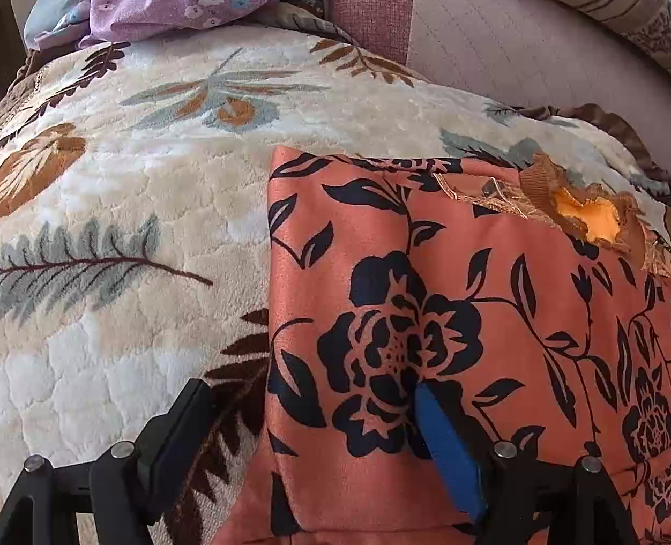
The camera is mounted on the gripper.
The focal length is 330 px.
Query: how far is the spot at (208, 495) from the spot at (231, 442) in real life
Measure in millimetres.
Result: around 24 millimetres
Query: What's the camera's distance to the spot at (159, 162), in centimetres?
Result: around 17.9 centimetres
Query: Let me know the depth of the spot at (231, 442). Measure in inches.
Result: around 4.3 inches
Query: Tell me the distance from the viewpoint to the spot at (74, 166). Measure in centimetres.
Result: around 17.6 centimetres
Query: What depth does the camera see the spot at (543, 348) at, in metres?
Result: around 0.127 metres
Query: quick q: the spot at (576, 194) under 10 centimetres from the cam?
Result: no
